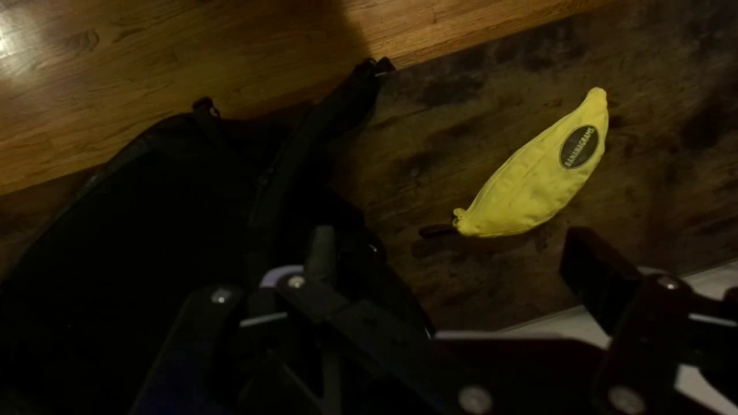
the dark tabletop @ (x=461, y=144) z distance from camera: 0.49 m
point (x=463, y=230) vs point (x=301, y=37) farther: point (x=301, y=37)
point (x=195, y=95) observed depth: 1.20 m
camera-to-point (x=355, y=19) distance: 1.17 m
